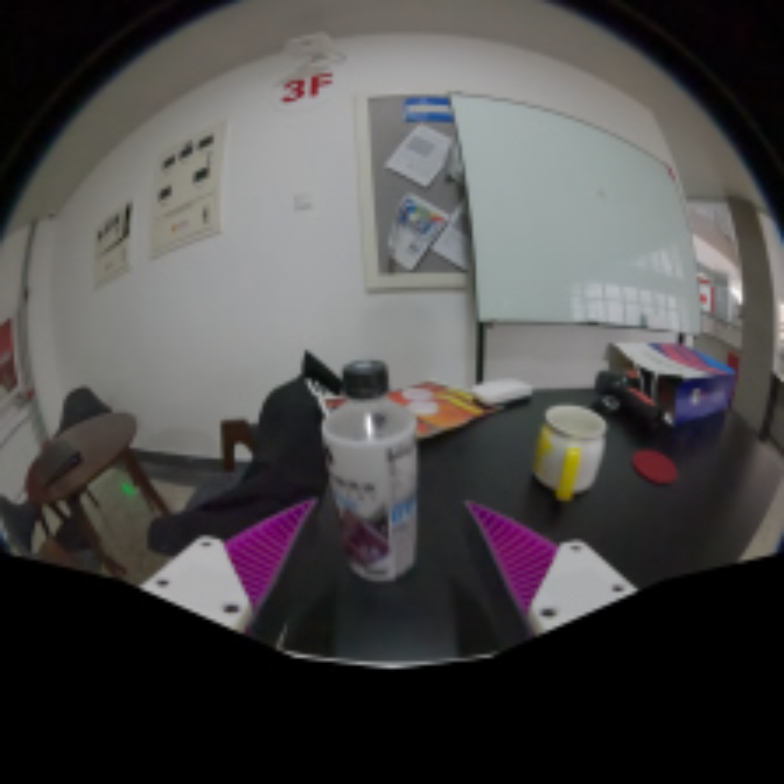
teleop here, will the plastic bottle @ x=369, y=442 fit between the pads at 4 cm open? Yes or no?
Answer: No
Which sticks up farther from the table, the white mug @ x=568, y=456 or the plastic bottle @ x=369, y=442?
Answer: The plastic bottle
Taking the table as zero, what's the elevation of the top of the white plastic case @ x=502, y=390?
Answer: Around 3.3 cm
